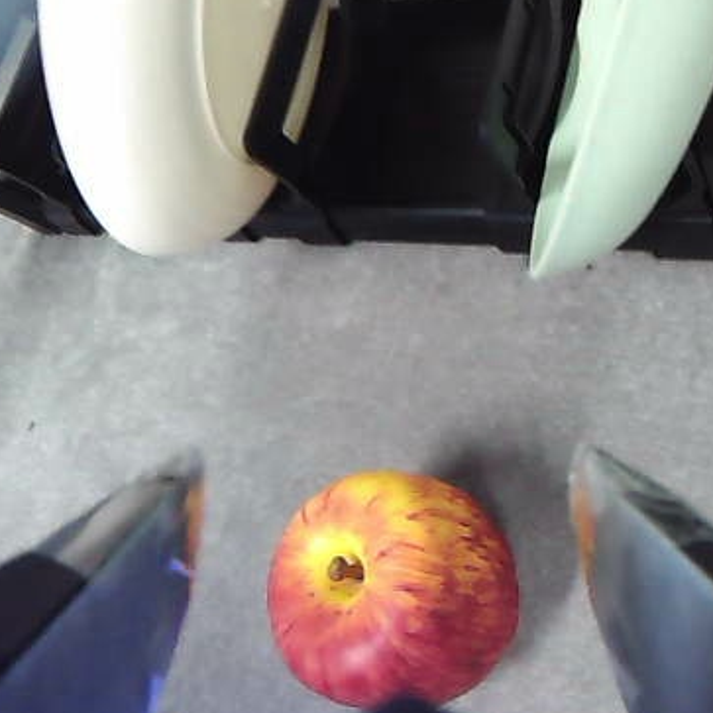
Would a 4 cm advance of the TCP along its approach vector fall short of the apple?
yes
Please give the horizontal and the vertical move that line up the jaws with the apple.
0.1 cm to the left and 9.2 cm down should do it.
